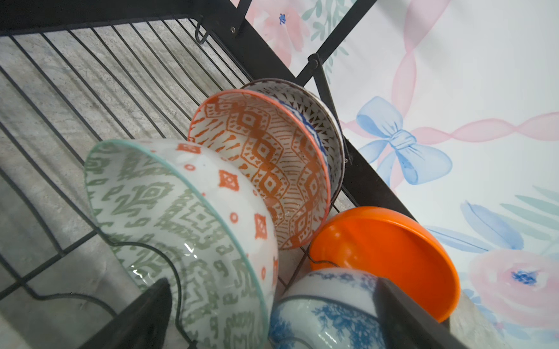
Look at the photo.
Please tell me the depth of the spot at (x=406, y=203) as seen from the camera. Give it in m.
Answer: 0.357 meters.
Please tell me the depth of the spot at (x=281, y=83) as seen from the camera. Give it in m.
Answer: 0.153 meters.
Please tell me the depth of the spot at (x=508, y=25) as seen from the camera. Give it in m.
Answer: 0.210 meters.
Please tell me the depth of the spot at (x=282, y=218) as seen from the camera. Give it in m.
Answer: 0.186 meters.
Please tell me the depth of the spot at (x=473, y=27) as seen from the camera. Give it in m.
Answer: 0.222 meters.
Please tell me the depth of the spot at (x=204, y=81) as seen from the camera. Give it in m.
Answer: 0.255 meters.
